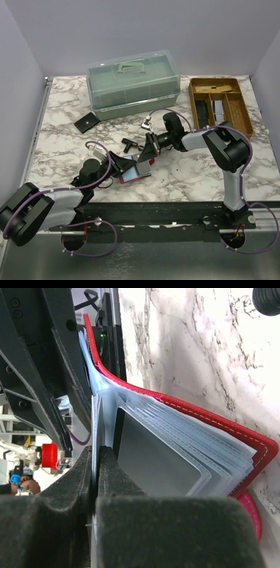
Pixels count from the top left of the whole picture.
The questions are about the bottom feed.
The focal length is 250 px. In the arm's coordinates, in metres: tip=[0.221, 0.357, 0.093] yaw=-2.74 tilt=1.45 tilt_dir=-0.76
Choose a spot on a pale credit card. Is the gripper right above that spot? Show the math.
Pale credit card: at (96, 413)
Going straight down, the gripper lands at: (211, 454)
Offset right in the image: about 0.028 m, after correcting for the viewing angle (in raw pixels, the point is left of the landing spot)
Offset up in the image: about 0.014 m
Image right, in the arm's axes = (cos(yaw), sin(yaw)) = (cos(-2.74), sin(-2.74)) = (-0.920, -0.391)
Image up, in the arm's axes = (-sin(yaw), cos(yaw)) = (0.391, -0.920)
Move = offset right * image right + offset up * image up = 0.028 * (-0.920, -0.391) + 0.014 * (0.391, -0.920) = (-0.020, -0.024) m
Target = tip + move = (0.221, 0.357) + (-0.020, -0.024) = (0.201, 0.333) m
Length of the move = sqrt((-0.020)^2 + (-0.024)^2) = 0.031 m
Lined up (within 0.02 m)? 0.031 >= 0.02, so no
